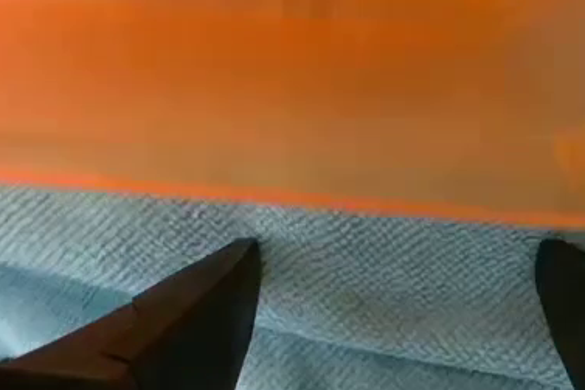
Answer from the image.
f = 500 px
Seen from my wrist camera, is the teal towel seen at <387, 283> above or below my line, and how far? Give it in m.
Down by 0.004 metres.
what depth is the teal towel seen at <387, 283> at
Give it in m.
~0.111 metres.
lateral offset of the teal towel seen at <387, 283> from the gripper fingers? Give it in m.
Left by 0.004 metres.
